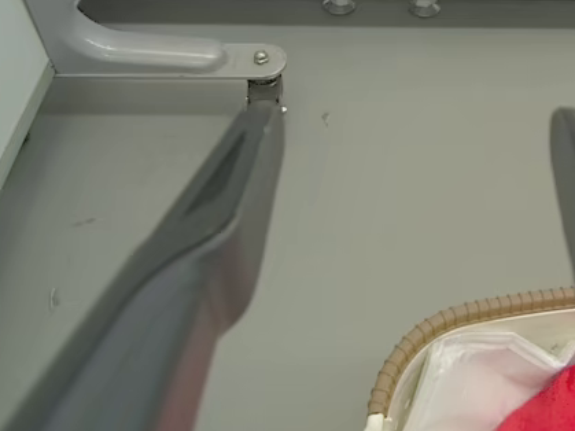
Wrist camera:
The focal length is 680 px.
Measured from the camera, the closer of pixel (88, 371) and pixel (459, 106) is pixel (88, 371).
Along the camera's viewing axis, pixel (334, 77) is 709 millimeters out.
Measured from the camera, pixel (131, 210) is 627 millimeters away.
